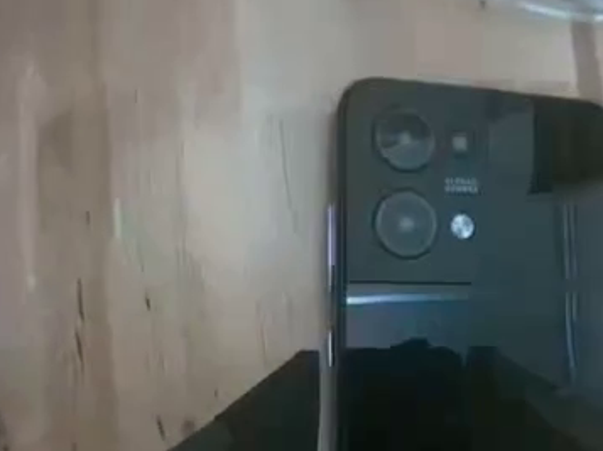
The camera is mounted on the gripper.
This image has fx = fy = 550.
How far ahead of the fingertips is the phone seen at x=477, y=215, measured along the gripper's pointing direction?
0.030 m
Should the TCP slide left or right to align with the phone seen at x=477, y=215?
right
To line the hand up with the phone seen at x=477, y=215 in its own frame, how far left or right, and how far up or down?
right 0.022 m; up 0.024 m
